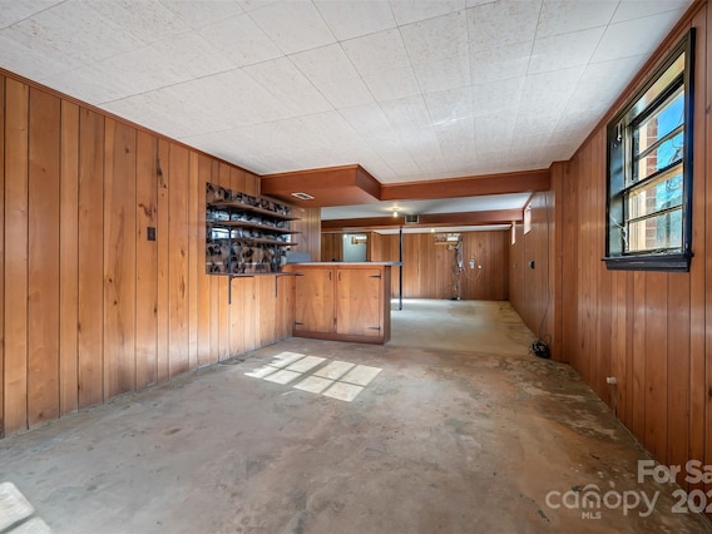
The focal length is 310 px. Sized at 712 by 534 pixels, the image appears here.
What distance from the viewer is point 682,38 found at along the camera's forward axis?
1470mm

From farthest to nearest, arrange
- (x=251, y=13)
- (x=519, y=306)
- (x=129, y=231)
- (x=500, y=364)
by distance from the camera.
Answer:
(x=519, y=306) → (x=500, y=364) → (x=129, y=231) → (x=251, y=13)

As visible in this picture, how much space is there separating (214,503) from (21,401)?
166 centimetres

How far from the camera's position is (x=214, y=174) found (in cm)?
353

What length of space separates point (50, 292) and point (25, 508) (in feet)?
4.46

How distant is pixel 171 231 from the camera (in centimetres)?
305

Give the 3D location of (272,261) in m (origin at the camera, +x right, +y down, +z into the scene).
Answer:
(-1.15, -0.08, 4.36)

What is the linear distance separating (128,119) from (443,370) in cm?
365

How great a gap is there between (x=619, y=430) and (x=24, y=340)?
3.93 meters

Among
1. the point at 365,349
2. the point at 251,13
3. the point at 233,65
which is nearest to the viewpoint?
the point at 251,13

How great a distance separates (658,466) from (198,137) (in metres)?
4.10

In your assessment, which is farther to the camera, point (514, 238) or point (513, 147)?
point (514, 238)

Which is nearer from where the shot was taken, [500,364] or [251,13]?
[251,13]

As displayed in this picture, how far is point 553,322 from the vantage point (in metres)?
3.52

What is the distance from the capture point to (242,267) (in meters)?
3.71

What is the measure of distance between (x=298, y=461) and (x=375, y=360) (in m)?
1.94

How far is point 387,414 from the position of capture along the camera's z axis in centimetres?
225

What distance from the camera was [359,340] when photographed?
14.4 ft

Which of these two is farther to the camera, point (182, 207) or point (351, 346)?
point (351, 346)

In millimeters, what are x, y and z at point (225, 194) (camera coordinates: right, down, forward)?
(-1486, -822, 3586)

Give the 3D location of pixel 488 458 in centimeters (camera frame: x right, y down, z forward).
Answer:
(74, 107, 170)

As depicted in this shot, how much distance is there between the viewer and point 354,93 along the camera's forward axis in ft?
7.20

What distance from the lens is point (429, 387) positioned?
2.73 metres
